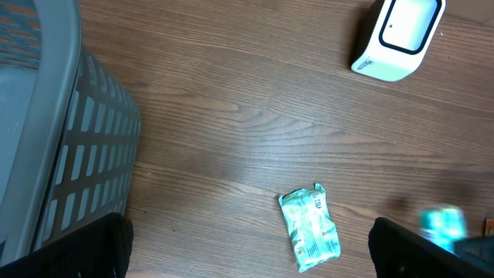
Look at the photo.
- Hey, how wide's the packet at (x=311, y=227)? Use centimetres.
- My estimate is 6.8 cm.
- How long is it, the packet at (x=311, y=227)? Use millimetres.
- close to 113 mm
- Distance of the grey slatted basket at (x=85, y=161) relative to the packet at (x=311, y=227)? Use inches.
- I'd say 12.5 in.
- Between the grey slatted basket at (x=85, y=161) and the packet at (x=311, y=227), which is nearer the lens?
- The grey slatted basket is in front.
